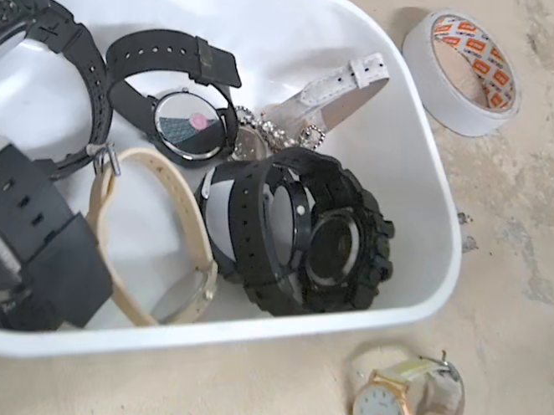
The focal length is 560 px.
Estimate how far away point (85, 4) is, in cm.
26.4
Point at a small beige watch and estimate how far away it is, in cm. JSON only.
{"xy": [407, 409], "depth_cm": 24.8}
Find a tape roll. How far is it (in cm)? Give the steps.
Position in the image: (469, 116)
Opposite edges: (423, 20), (497, 130)
Apparent span = sqrt((497 - 423)^2 + (130 - 20)^2) = 133 px
Real span: about 8.8 cm
Distance = focal length * real span / apparent span = 560 * 8.8 / 133 = 37.1 cm
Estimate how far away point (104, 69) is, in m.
0.26
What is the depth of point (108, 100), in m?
0.26
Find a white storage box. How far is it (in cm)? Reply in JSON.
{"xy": [289, 29], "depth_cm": 30.8}
